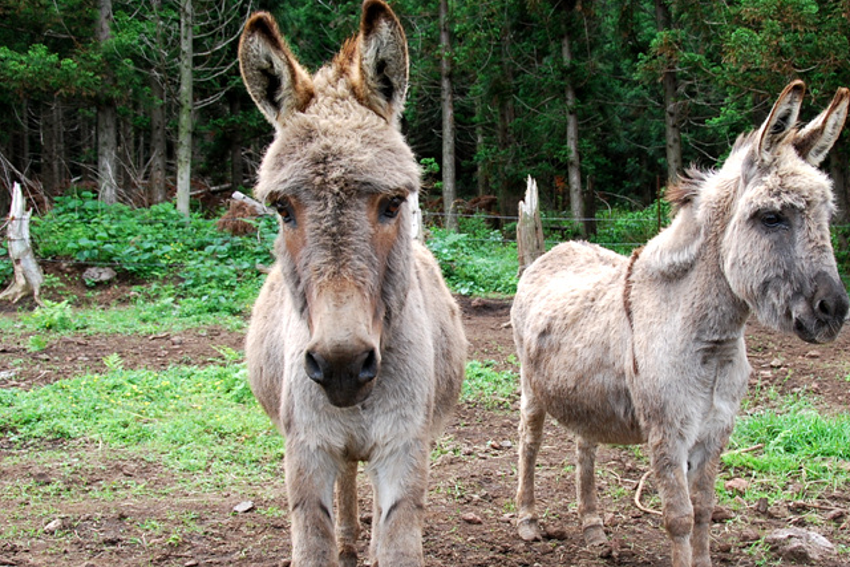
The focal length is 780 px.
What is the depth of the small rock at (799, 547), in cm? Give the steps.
Edges: (764, 539), (835, 553)
Actual span ≈ 41.0 cm
Apparent span = √((835 - 764)² + (553 - 539)²) = 72 px
Depth = focal length · actual span / apparent span = 780 · 41.0 / 72 = 444.2 cm
